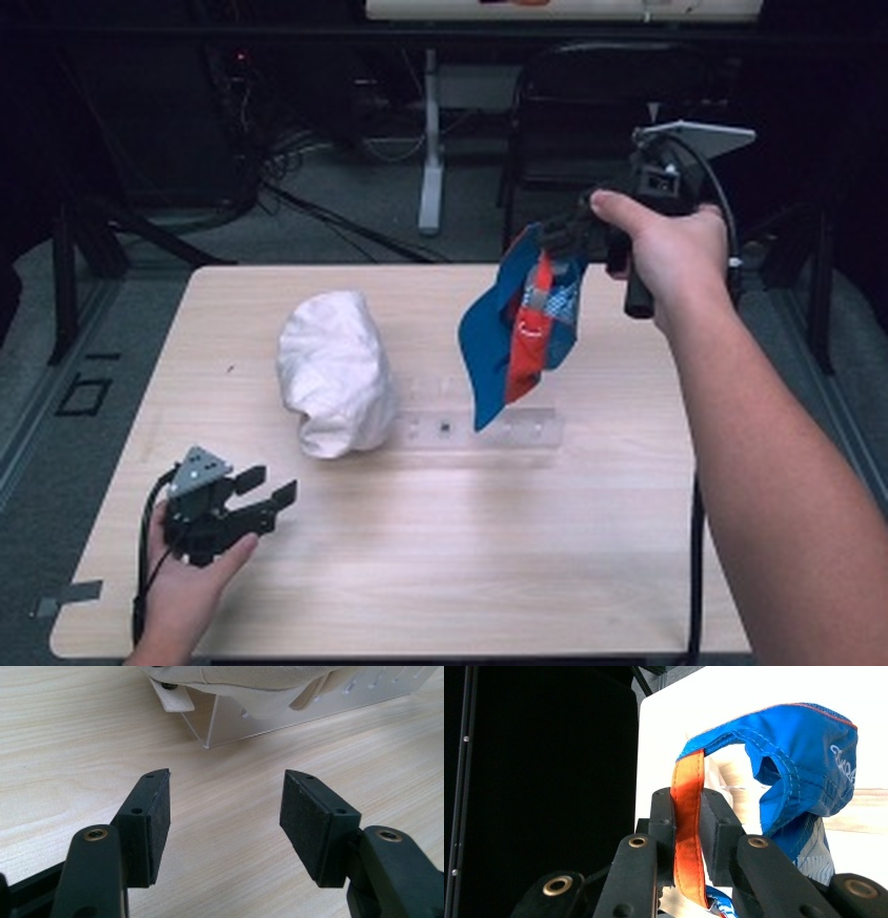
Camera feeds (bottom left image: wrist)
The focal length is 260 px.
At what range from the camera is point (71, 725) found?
7.71 inches

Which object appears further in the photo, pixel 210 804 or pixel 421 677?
pixel 421 677

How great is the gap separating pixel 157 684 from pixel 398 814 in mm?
206

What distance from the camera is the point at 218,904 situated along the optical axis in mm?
147

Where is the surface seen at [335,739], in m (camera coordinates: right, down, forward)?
(0.106, -0.049, 0.253)

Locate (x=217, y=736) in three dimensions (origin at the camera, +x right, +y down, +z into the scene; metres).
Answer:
(-0.004, -0.043, 0.204)

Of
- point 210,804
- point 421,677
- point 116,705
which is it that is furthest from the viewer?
point 421,677

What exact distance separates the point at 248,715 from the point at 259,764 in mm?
39

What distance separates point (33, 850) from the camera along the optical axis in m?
0.14

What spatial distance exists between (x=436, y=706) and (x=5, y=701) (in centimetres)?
45.1

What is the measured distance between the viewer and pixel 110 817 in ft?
0.53

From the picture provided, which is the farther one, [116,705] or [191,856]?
[116,705]

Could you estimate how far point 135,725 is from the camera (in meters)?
0.21

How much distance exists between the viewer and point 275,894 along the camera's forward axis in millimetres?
157

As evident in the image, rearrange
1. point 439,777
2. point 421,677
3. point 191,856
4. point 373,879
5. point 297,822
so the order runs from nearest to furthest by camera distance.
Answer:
point 373,879, point 297,822, point 191,856, point 439,777, point 421,677

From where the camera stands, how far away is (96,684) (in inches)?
9.03

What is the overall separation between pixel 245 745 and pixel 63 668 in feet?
0.59

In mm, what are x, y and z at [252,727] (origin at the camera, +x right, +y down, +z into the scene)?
(25, -53, 219)

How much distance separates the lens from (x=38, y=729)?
187 mm

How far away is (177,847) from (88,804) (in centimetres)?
6.3

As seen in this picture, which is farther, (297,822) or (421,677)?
(421,677)

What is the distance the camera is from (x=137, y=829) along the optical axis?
77 millimetres

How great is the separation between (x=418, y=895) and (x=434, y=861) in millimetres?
186
